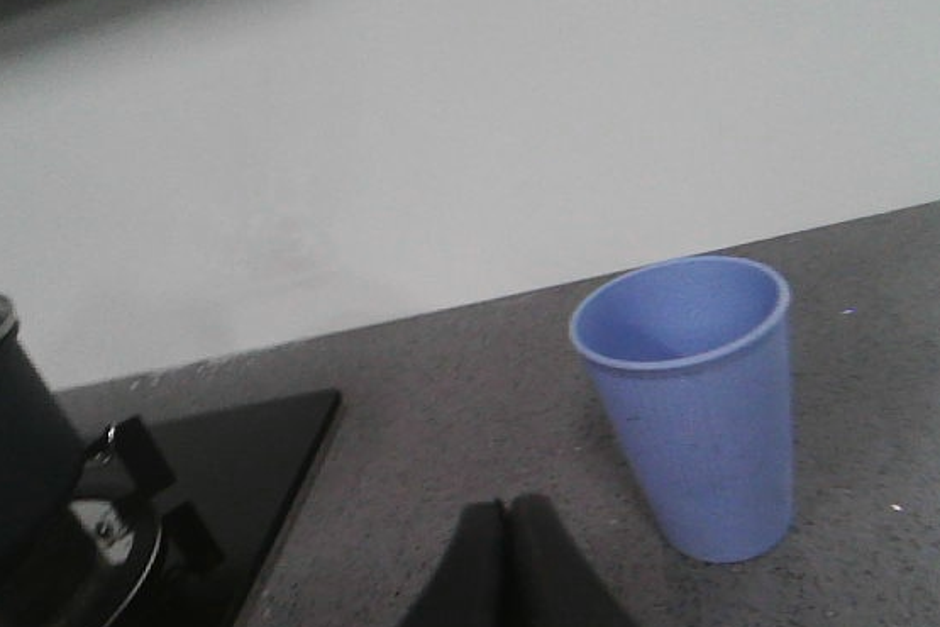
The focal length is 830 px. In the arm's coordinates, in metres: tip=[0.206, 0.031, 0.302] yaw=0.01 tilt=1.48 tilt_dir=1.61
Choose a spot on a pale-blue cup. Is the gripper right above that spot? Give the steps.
Pale-blue cup: at (695, 405)
Going straight down, the gripper lands: below the picture
Offset right in the picture ≈ 0.042 m
Offset up in the picture ≈ 0.153 m
Picture right, in the arm's axes = (cos(yaw), sin(yaw)) = (cos(0.01), sin(0.01)) = (1.000, 0.010)
Picture up, in the arm's axes = (-sin(yaw), cos(yaw)) = (-0.010, 1.000)
Move = offset right × picture right + offset up × picture up = 0.042 × (1.000, 0.010) + 0.153 × (-0.010, 1.000) = (0.040, 0.153) m
Target = tip + move = (0.206, 0.031) + (0.040, 0.153) = (0.246, 0.184) m
Distance to move = √(0.040² + 0.153²) = 0.158 m
Lined up (within 0.02 m)? 0.158 ≥ 0.02, so no
